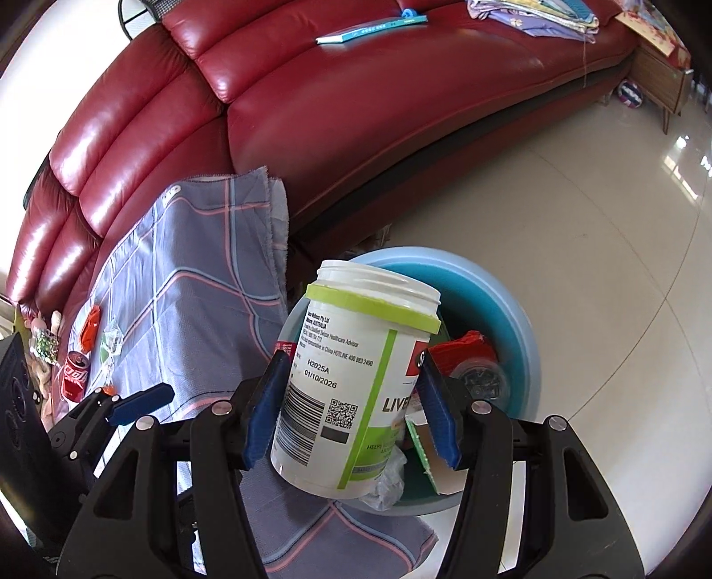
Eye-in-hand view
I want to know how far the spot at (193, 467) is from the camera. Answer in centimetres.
approximately 5.0 centimetres
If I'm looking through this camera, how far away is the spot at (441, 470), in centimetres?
approximately 15.8 centimetres
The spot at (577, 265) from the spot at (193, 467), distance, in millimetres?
approximately 801 millimetres
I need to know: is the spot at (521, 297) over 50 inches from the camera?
no
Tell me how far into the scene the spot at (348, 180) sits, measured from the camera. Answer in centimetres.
approximately 43.9 centimetres
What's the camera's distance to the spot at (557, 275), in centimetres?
approximately 54.9 centimetres
